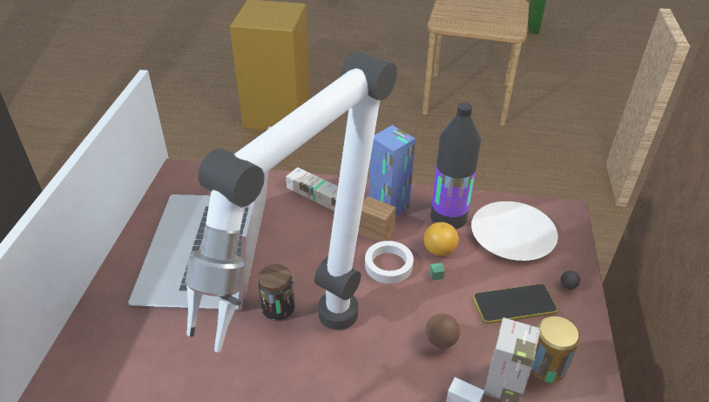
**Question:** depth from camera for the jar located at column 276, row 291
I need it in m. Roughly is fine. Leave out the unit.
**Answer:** 1.2

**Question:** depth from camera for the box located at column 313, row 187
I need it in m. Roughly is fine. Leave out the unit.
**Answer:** 1.5

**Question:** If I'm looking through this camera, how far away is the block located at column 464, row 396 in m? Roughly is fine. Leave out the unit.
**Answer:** 1.1

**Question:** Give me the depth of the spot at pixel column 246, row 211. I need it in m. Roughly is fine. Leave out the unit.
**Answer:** 1.5

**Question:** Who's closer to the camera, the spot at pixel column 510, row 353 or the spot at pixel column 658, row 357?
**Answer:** spot at pixel column 510, row 353

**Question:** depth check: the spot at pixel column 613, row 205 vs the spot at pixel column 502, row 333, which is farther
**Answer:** spot at pixel column 613, row 205

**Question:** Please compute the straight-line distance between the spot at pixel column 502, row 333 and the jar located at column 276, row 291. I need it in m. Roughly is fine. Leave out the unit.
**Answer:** 0.4

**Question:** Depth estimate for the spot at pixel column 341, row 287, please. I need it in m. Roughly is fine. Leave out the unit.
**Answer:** 1.2

